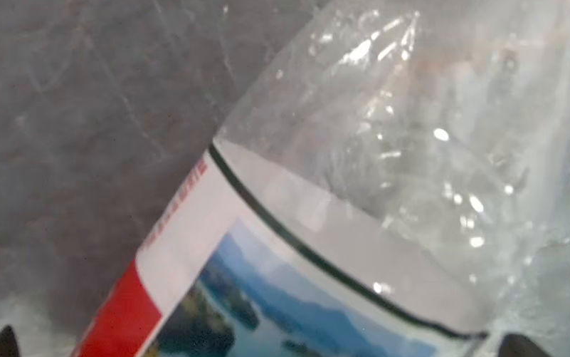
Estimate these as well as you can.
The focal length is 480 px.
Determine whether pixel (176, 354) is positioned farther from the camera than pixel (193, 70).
No
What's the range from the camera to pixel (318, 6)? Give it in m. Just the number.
0.115
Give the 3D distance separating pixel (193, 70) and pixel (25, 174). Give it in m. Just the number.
0.044
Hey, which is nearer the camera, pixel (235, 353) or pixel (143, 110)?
pixel (235, 353)
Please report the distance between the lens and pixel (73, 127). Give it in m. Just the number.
0.106
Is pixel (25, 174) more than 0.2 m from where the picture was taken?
No
